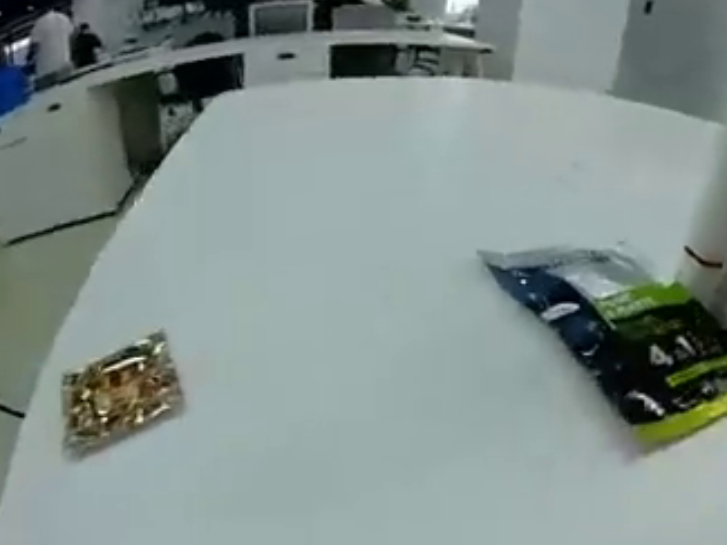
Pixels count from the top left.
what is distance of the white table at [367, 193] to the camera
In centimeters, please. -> 37.6 centimeters
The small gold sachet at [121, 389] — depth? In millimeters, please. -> 199 millimeters
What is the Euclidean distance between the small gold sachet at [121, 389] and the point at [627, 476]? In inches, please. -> 8.9 inches
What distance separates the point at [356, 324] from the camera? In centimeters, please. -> 23.3 centimeters
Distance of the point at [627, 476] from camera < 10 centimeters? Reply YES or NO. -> NO
